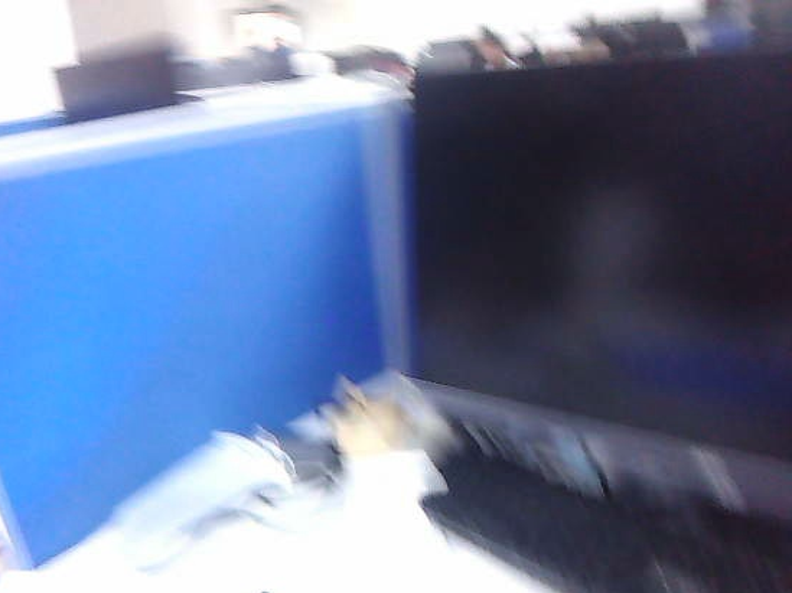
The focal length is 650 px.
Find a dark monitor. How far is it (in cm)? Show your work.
Position in the image: (606, 241)
Edges: (603, 65), (603, 420)
Size in the image = 420 - 65 = 355 px
True size ≈ 29.4 cm
Distance = focal length · true size / size in the image = 650 · 29.4 / 355 = 53.8 cm
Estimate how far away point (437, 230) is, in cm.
61.1
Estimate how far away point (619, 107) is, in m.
0.461
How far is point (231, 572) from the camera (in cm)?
69.7
